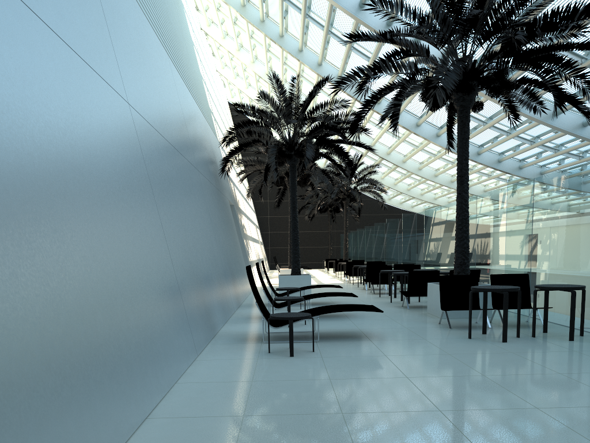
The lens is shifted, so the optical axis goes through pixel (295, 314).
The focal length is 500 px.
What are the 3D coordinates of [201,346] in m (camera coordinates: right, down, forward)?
(-1.30, 0.44, 7.04)

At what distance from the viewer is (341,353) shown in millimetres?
6632

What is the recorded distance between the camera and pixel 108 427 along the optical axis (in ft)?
11.1

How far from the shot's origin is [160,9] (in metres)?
11.6

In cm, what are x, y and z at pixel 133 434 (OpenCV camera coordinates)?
(-122, 90, 380)

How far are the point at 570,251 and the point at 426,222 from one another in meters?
7.07

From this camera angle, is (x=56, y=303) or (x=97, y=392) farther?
(x=97, y=392)

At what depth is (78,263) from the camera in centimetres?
355

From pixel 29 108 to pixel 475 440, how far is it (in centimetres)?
381

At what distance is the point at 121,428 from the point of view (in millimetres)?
3603

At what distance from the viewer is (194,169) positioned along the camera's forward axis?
10700 millimetres

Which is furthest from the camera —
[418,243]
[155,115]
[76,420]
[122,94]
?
[418,243]

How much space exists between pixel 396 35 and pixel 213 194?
5812mm

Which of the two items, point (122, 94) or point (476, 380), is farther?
point (122, 94)

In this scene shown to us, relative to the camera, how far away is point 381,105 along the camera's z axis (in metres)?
21.0

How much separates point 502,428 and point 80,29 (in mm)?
5334

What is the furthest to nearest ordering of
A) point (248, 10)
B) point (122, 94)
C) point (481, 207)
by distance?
point (248, 10) → point (481, 207) → point (122, 94)

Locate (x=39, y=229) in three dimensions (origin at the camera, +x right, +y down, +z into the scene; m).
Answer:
(-1.57, -0.52, 3.10)

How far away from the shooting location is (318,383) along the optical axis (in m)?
5.14

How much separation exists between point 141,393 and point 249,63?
2623cm

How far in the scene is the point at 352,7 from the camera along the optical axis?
14781mm

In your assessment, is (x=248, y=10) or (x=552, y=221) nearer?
(x=552, y=221)

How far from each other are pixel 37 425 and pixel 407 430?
2.49m
